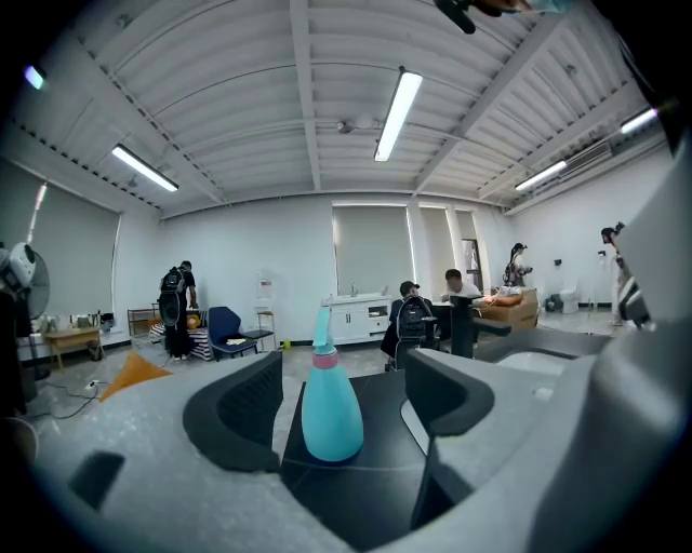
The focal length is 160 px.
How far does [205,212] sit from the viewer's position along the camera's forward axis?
2.66 metres

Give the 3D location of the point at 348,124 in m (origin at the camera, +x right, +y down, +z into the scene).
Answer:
(0.021, -1.495, 1.305)

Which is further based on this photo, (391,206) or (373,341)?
(391,206)

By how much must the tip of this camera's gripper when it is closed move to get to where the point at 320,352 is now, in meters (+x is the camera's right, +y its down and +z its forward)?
(-0.038, 0.039, 0.068)

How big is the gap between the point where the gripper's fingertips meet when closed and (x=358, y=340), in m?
2.36

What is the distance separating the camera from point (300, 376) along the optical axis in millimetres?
1643

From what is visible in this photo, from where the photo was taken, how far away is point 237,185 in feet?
8.01

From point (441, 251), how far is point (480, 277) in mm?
1383

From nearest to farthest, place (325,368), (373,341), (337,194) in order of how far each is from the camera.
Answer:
(325,368) < (373,341) < (337,194)

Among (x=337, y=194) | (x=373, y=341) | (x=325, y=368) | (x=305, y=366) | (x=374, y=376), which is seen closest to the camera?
(x=325, y=368)

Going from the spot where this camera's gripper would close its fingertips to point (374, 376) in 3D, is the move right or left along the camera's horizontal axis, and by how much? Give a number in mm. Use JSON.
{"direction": "right", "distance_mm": 60}

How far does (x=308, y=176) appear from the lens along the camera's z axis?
2.59 metres

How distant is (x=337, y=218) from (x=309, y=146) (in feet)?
4.70

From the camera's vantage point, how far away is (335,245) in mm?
2960

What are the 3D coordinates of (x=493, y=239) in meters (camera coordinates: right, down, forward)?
(3.631, -0.850, 3.206)

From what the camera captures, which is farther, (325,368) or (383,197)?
(383,197)

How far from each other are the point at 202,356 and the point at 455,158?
5093mm

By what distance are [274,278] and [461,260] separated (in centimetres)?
373.0

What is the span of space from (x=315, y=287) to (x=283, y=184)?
6.541ft

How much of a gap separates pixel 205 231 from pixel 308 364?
10.317 ft

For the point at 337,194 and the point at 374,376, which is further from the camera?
the point at 337,194

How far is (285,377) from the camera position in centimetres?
161.3

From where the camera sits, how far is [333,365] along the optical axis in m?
0.18

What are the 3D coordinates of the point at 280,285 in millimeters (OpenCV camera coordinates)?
(-1138, 210, 2704)

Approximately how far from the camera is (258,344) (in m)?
2.21

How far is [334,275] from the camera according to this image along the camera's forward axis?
2845 millimetres

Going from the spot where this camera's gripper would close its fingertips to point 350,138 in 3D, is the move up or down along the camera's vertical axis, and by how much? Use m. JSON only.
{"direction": "up", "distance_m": 1.878}
